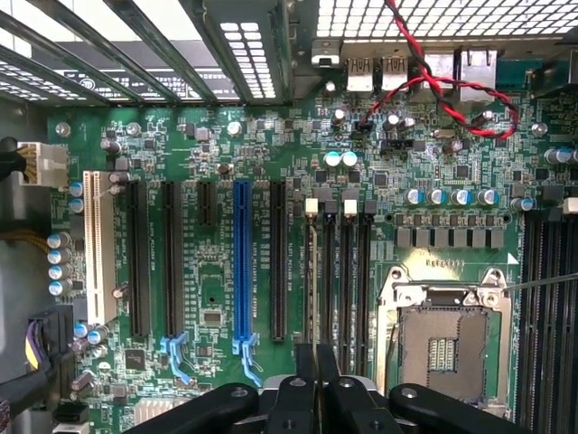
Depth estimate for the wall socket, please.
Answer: not found
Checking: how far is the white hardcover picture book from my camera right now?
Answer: no white hardcover picture book in this image
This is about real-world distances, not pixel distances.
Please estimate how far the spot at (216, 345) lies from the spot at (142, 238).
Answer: 77mm
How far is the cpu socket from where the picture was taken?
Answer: 205mm
